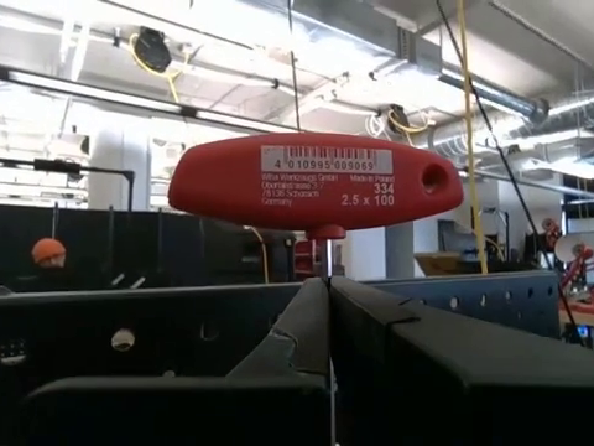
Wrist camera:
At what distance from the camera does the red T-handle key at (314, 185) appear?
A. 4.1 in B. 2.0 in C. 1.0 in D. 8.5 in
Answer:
A
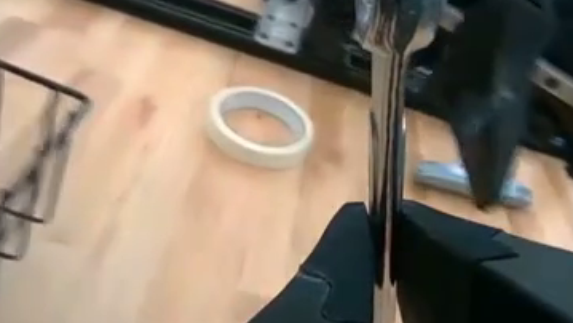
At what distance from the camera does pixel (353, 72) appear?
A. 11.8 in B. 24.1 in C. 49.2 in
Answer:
B
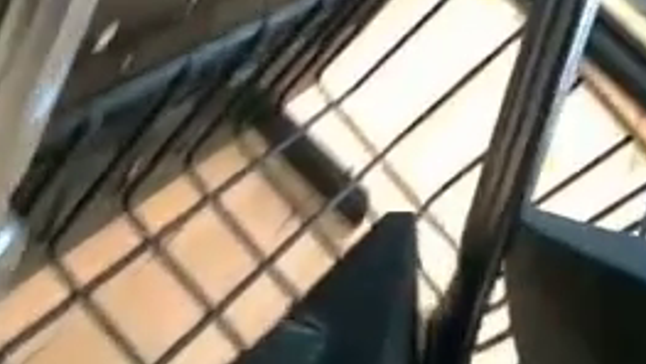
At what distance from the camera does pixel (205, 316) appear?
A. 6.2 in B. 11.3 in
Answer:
B
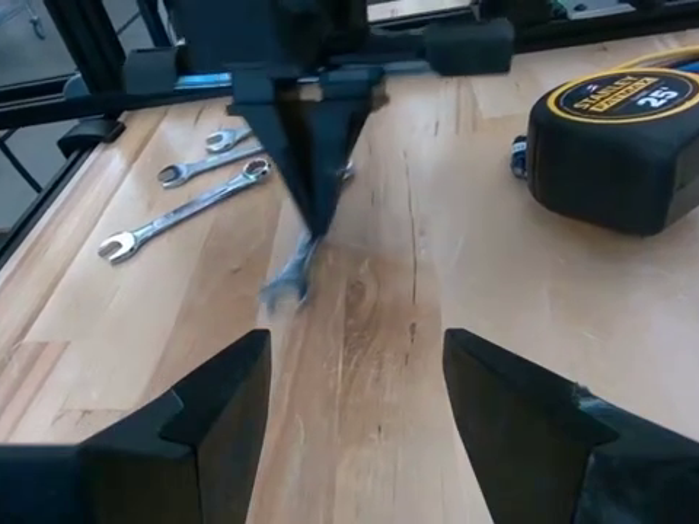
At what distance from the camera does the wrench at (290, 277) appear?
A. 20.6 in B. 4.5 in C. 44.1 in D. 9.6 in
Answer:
D
